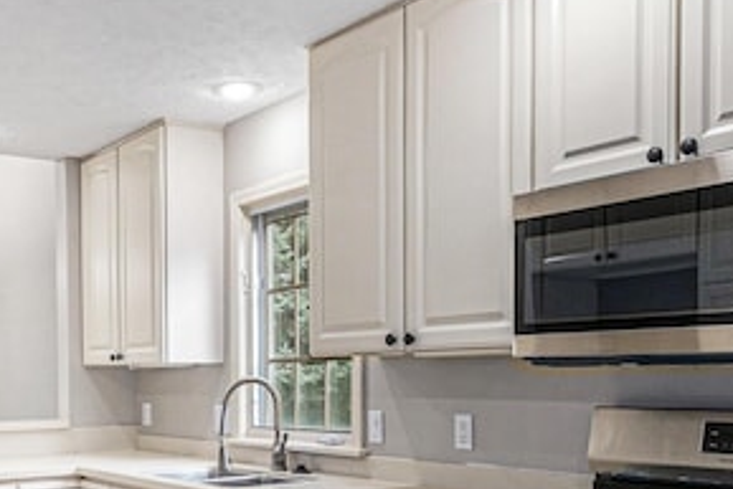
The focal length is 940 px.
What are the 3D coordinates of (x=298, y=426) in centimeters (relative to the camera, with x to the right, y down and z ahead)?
(-29, 76, 387)

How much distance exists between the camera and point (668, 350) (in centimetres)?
216

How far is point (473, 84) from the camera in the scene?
8.95 ft

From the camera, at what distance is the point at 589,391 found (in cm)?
270

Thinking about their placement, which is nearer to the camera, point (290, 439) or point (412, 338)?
point (412, 338)

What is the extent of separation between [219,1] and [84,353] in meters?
2.36

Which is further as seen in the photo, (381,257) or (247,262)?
(247,262)

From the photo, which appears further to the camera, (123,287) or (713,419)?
(123,287)

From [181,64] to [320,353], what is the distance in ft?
3.90

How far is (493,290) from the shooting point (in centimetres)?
262

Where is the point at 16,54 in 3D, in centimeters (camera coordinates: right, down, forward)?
(-124, -68, 327)

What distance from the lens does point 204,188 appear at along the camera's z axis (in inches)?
166

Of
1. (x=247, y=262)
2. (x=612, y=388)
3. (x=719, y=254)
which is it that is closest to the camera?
(x=719, y=254)

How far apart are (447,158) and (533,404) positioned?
76 centimetres

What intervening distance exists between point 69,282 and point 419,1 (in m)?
2.64

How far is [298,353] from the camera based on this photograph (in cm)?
391

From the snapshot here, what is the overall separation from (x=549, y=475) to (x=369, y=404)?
81cm

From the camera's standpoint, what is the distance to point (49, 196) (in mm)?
5674

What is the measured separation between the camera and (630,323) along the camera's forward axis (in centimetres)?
225

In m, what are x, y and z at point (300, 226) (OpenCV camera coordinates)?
(-0.29, -0.07, 4.01)

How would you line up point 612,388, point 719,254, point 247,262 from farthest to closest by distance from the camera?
point 247,262 → point 612,388 → point 719,254

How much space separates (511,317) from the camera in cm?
257

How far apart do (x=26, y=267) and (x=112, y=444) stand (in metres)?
1.68
